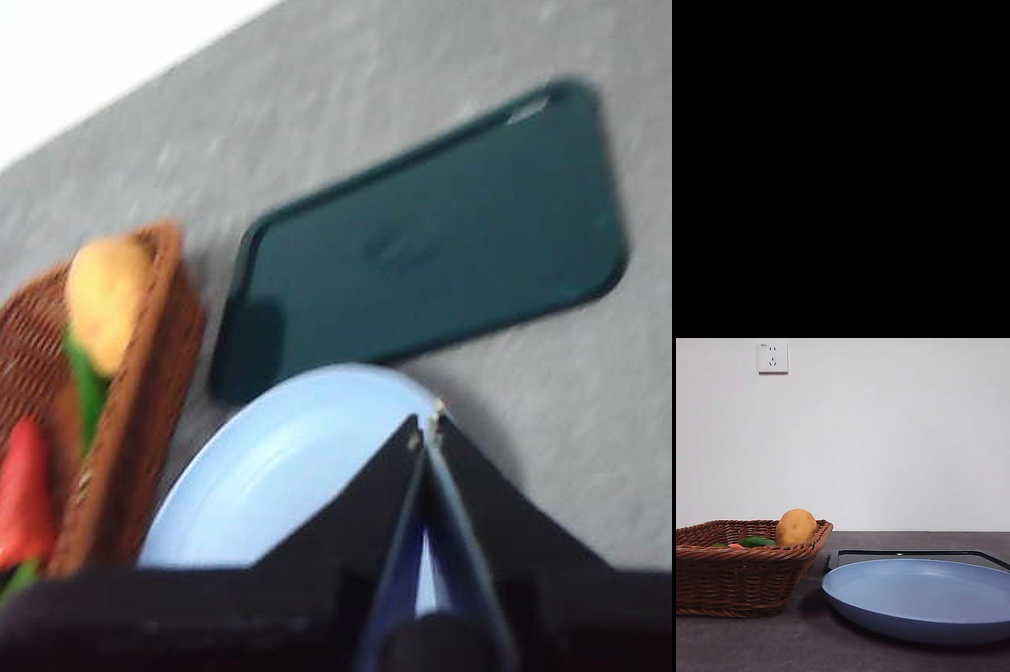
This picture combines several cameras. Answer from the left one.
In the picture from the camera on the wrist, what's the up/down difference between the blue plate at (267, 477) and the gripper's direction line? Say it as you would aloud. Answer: Down six inches
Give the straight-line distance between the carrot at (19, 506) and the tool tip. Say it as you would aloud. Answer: Sixteen inches
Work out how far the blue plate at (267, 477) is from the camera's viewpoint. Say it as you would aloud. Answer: Fifteen inches
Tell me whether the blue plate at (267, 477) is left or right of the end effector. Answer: Left
